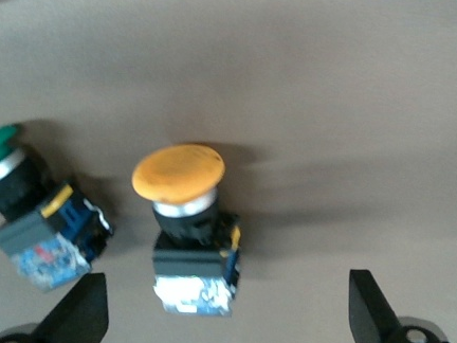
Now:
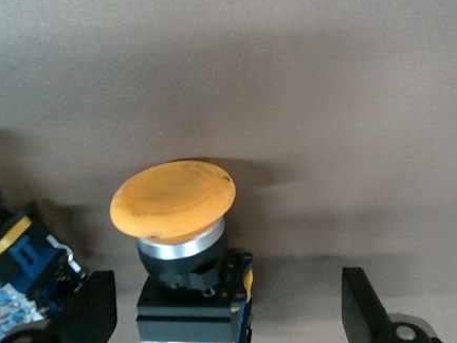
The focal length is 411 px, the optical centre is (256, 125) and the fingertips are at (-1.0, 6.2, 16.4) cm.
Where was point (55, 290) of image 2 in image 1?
[91, 240]
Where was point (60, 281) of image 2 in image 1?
[95, 234]
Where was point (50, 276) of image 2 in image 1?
[87, 230]
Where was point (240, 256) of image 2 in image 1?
[230, 216]
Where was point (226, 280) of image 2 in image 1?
[218, 234]
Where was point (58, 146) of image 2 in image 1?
[92, 133]
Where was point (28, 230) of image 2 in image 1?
[71, 195]
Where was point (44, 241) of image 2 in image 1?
[82, 204]
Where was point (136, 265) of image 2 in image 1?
[152, 221]
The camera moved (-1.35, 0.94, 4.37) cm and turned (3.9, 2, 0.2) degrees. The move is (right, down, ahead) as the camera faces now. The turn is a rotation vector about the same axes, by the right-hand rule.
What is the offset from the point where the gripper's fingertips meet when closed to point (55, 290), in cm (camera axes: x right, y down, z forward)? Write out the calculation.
Match in image 1: (91, 240)
Lens distortion: small
Corrected for the turn = (91, 240) rotated by (-3.9, -2, -0.2) degrees = (71, 273)
Parallax in y = 273 - 290 = -17 px
Pixels from centre = 273 - 125 = 148 px
Depth = (focal length * move down - pixels from centre * move ahead) / parallax = (411 * 0.94 - 148 * 4.37) / (-17) = (386.34 - 646.76) / (-17) = -260.42 / (-17) = 15.3 cm
Right of the camera = (x - centre x) * depth / focal length = (55 - 256) * 15.3 / 411 = -7.5 cm
Down from the camera = (y - centre y) * depth / focal length = (290 - 125) * 15.3 / 411 = 6.1 cm
From the fingertips = (right, down, depth) - fingertips = (-7.5, 6.1, 15.3) - (-1.0, 6.2, 16.4) = (-6.5, -0.1, -1.1) cm
If I closed now, would that point be between the fingertips? no
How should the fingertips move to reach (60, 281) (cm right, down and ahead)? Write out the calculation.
Match in image 1: (95, 234)
Lens distortion: small
Corrected for the turn = (95, 234) rotated by (-3.9, -2, -0.2) degrees = (75, 267)
Parallax in x = 75 - 60 = 15 px
Pixels from centre = 75 - 256 = -181 px
Depth = (focal length * move right - pixels from centre * move ahead) / parallax = (411 * (-1.35) - (-181) * 4.37) / 15 = (-554.85 - (-790.97)) / 15 = 236.12 / 15 = 15.7 cm
Right of the camera = (x - centre x) * depth / focal length = (60 - 256) * 15.7 / 411 = -7.5 cm
Down from the camera = (y - centre y) * depth / focal length = (281 - 125) * 15.7 / 411 = 6.0 cm
From the fingertips = (right, down, depth) - fingertips = (-7.5, 6.0, 15.7) - (-1.0, 6.2, 16.4) = (-6.5, -0.2, -0.7) cm
If I closed now, would that point be between the fingertips? no
